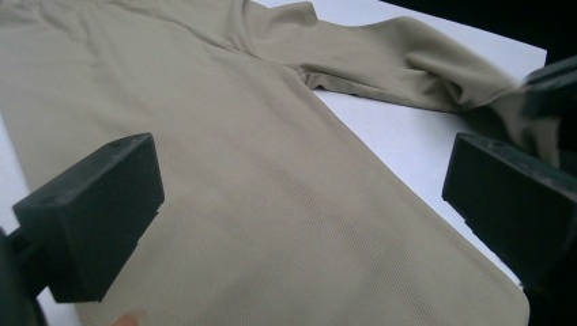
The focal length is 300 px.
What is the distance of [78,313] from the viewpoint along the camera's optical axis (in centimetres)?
10.6

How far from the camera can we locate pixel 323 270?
0.13 m

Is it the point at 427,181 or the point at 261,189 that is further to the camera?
the point at 427,181

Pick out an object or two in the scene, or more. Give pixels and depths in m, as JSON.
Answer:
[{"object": "cloth", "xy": [271, 204], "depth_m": 0.156}]

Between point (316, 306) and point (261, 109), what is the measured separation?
0.14 meters

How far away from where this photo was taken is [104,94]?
0.21 metres

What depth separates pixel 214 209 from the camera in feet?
0.49

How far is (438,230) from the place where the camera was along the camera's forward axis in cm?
15.8

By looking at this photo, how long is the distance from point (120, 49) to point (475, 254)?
306mm

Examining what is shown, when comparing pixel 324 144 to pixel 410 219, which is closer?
pixel 410 219

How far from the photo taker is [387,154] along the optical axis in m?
0.20

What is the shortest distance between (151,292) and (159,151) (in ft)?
0.28

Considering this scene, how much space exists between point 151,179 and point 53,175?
103 mm

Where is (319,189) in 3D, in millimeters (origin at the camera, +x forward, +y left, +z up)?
(168, -17, -15)

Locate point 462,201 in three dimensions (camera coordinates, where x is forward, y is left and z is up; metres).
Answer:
(0.081, -0.048, -0.011)

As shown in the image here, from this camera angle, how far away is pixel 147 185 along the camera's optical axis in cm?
8.2

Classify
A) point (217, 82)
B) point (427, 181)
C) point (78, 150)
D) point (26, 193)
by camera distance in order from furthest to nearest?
point (217, 82), point (427, 181), point (78, 150), point (26, 193)

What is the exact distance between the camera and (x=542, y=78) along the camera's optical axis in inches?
7.28
